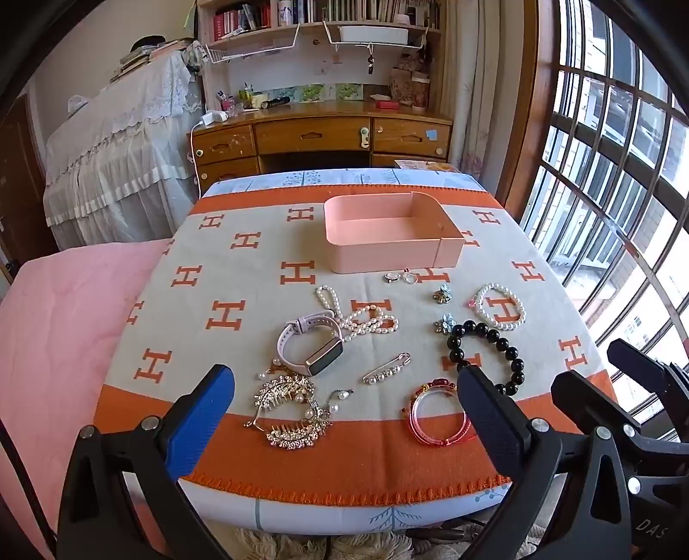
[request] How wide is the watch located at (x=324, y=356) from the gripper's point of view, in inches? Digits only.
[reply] 2.8
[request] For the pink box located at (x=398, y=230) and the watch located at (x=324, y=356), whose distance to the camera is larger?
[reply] pink box
